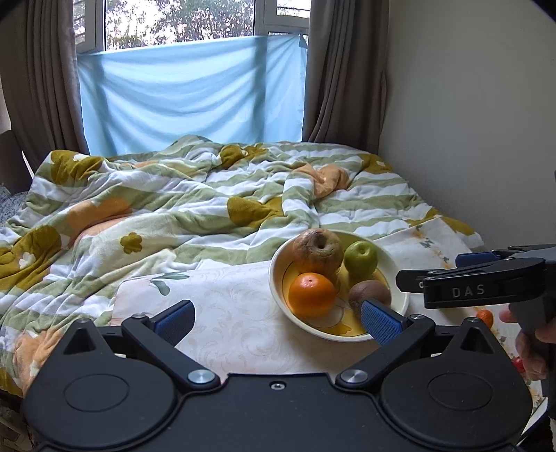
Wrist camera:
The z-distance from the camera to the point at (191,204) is 77.0 cm.
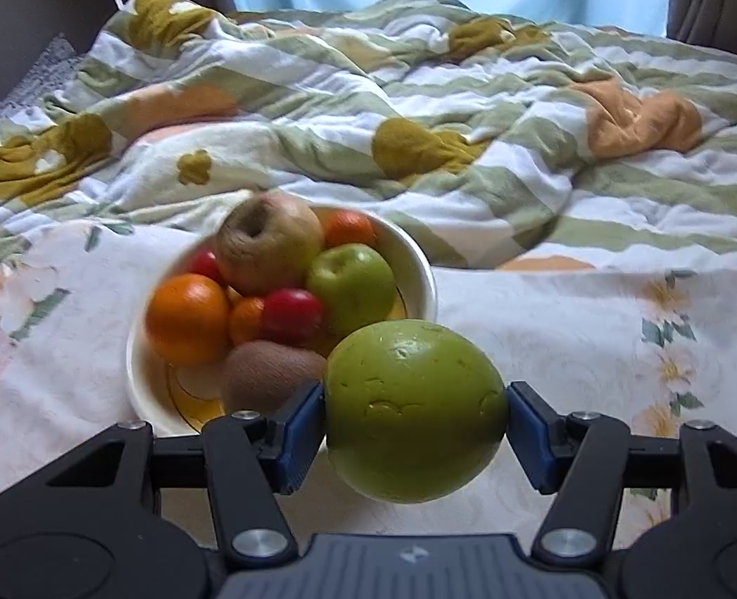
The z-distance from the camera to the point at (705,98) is 69.9 cm.
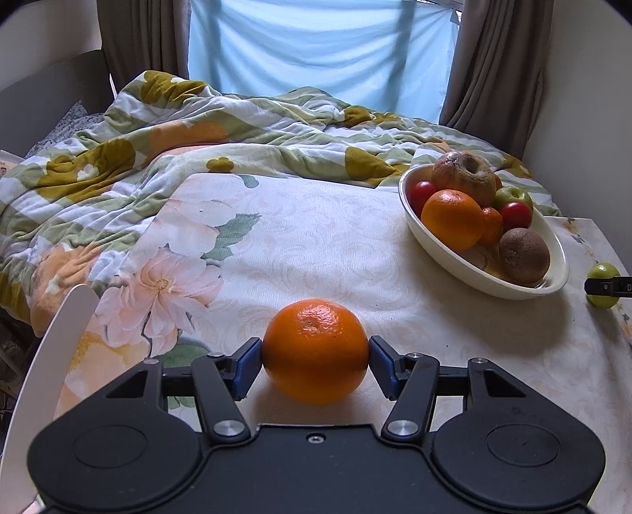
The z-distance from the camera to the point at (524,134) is 103.9 cm.
